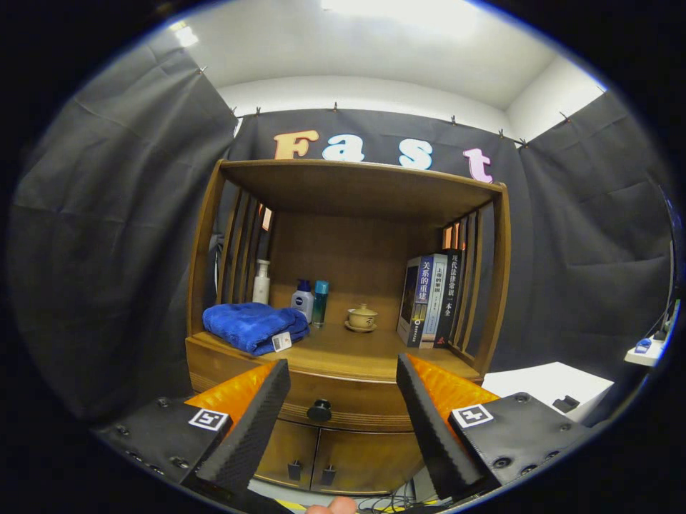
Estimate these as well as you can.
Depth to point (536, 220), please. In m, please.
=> 1.009 metres
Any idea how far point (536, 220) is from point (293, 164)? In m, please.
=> 1.373 metres
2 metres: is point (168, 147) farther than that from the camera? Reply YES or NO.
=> NO
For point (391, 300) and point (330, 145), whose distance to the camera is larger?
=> Point (330, 145)
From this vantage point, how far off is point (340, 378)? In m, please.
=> 0.321 metres
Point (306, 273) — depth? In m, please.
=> 0.732 metres
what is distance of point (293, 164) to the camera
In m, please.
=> 0.386 metres
